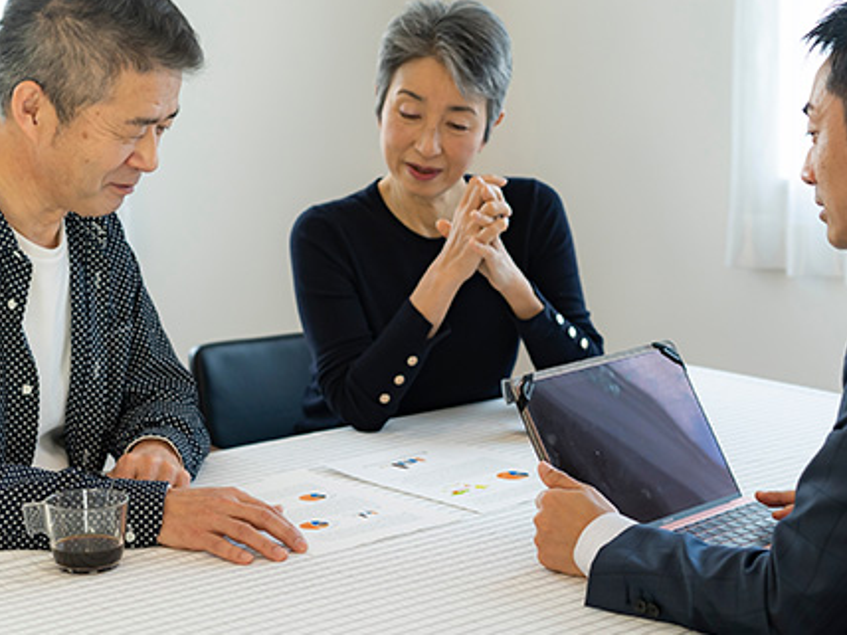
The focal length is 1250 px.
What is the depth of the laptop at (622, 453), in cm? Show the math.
Opposite edges: (503, 383), (767, 547)
Physical size ≈ 40.6 cm
Apparent size = √((767 − 503)² + (547 − 383)²) = 311 px
Depth = focal length × physical size / apparent size = 1250 × 40.6 / 311 = 163.2 cm
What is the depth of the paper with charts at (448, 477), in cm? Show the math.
Opposite edges: (330, 470), (539, 479)
Physical size ≈ 30.0 cm
Apparent size = √((539 − 330)² + (479 − 470)²) = 209 px
Depth = focal length × physical size / apparent size = 1250 × 30.0 / 209 = 179.4 cm
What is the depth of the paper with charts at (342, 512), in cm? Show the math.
Opposite edges: (247, 486), (430, 528)
Physical size ≈ 24.4 cm
Apparent size = √((430 − 247)² + (528 − 486)²) = 188 px
Depth = focal length × physical size / apparent size = 1250 × 24.4 / 188 = 162.2 cm
